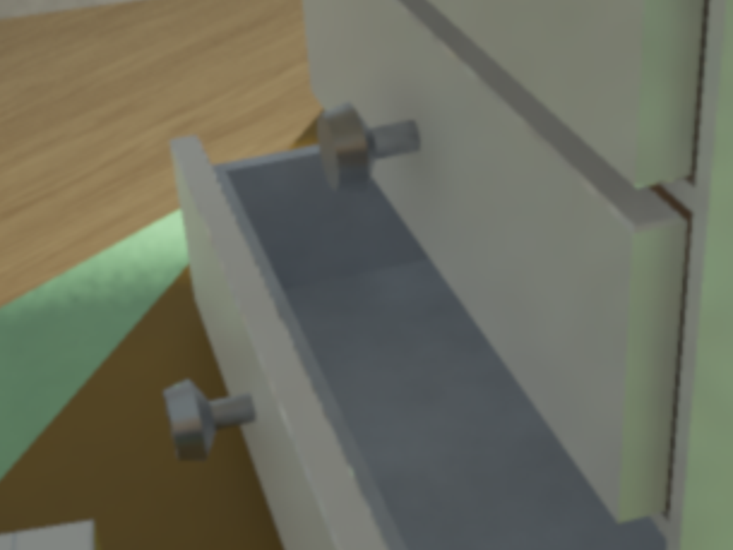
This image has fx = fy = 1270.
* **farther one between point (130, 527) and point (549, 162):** point (130, 527)
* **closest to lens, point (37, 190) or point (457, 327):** point (457, 327)
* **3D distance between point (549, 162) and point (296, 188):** 25.8 cm
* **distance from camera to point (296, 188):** 53.9 cm
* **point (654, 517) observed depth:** 30.4 cm
